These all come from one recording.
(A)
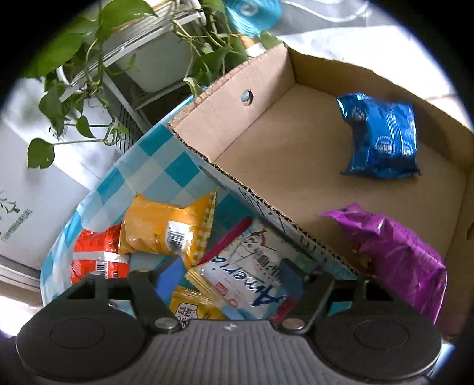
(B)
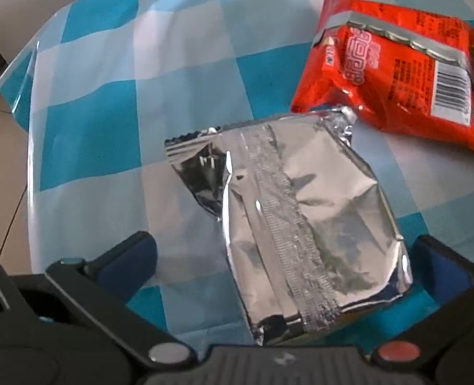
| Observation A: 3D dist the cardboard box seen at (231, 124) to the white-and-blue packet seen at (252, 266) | 6 inches |
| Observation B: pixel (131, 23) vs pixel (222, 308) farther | pixel (131, 23) |
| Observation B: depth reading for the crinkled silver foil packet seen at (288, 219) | 5 inches |
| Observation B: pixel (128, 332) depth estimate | 3 inches |
